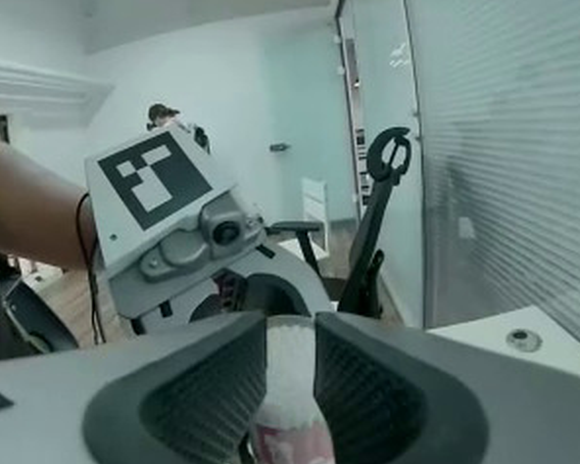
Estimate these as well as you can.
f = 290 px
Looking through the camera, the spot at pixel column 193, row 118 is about 2.94 m away.
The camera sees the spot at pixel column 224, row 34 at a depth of 2.62 m.
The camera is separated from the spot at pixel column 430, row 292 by 1.20 m.
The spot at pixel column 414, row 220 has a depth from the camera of 1.28 m.
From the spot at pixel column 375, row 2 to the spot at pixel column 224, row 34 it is 2.07 m.
